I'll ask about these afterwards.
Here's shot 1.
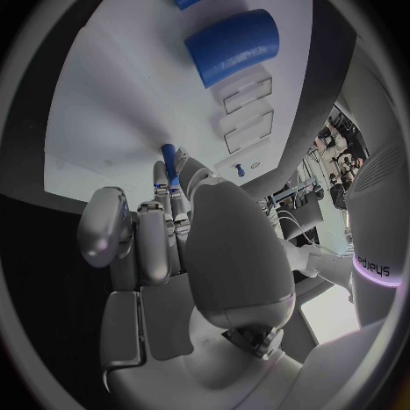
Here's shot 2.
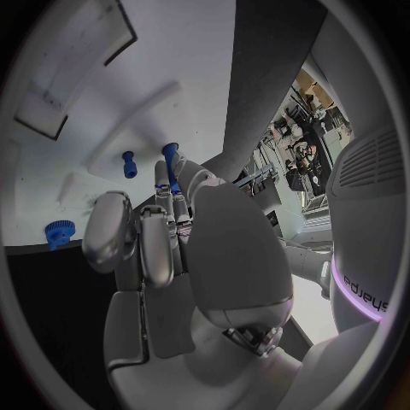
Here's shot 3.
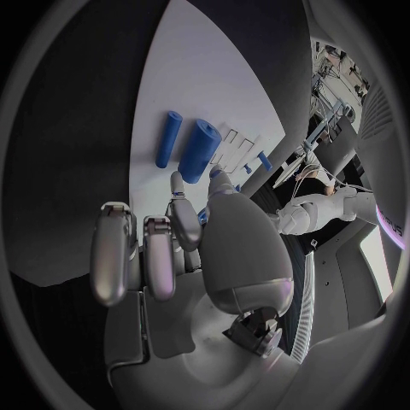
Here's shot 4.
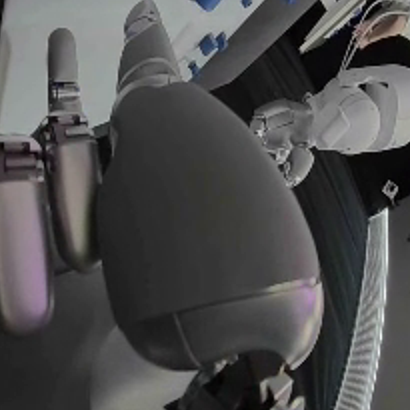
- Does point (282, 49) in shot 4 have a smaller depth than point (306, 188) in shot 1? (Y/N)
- N
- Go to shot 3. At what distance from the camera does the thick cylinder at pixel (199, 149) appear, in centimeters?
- ~11.4 centimeters
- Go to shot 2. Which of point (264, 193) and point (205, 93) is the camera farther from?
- Point (264, 193)
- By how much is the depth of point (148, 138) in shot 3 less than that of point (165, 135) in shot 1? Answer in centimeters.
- 2.5 centimeters
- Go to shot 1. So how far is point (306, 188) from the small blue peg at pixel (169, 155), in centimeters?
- ~175.4 centimeters
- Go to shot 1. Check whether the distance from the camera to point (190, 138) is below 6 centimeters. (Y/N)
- N
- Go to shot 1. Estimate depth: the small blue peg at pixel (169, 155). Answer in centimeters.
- ~12.6 centimeters
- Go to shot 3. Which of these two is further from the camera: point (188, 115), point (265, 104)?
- Point (265, 104)
